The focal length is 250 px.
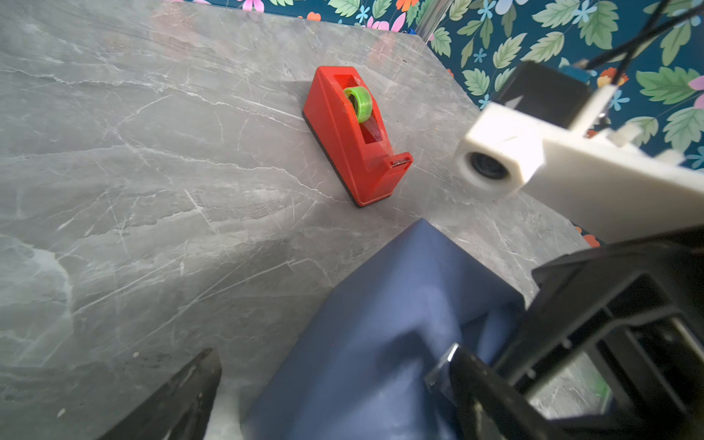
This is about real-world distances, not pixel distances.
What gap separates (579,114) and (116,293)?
0.284m

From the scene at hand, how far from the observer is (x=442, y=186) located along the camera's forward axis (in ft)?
1.289

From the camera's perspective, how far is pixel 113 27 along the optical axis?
284 millimetres

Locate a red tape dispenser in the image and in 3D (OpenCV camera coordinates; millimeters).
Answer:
(356, 136), at (21, -90, 275)

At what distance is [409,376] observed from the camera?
9.6cm

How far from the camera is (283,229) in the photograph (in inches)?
9.94

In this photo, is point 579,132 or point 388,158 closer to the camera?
point 579,132

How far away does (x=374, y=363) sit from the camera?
97mm

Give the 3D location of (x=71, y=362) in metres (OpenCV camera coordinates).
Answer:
(-0.170, 0.084, 0.156)

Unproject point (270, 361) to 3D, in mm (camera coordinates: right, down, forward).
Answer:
(-54, 105, 198)

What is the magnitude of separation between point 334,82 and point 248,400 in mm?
299

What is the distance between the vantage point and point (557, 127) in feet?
0.315

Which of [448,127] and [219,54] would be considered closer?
[219,54]

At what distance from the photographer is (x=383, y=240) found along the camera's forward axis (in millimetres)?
297

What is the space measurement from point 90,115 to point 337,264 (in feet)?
0.882

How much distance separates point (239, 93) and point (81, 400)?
0.305 metres

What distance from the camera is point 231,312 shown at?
7.99 inches

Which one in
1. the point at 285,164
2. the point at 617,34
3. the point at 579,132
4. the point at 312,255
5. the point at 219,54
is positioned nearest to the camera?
the point at 579,132
